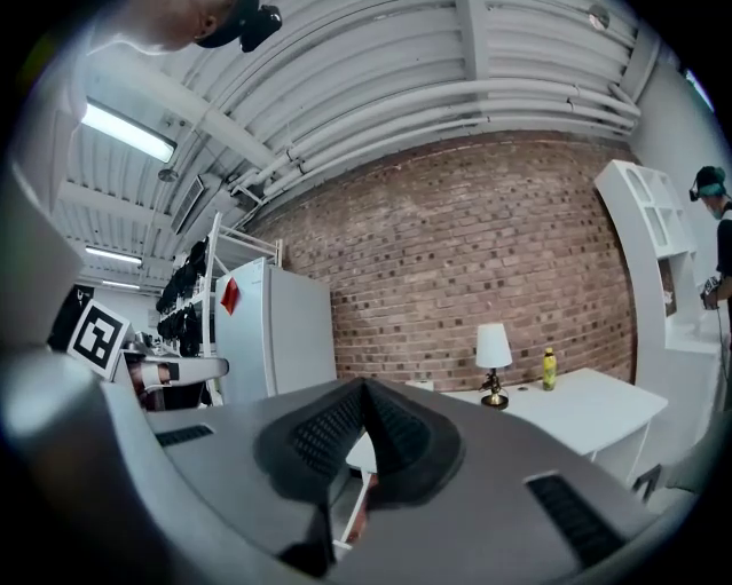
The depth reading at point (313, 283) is 1.035 m.
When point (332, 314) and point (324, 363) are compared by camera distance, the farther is point (332, 314).
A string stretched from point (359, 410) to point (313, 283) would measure 1.000 m.
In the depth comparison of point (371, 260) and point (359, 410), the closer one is point (359, 410).
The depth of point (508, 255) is 0.846 m.
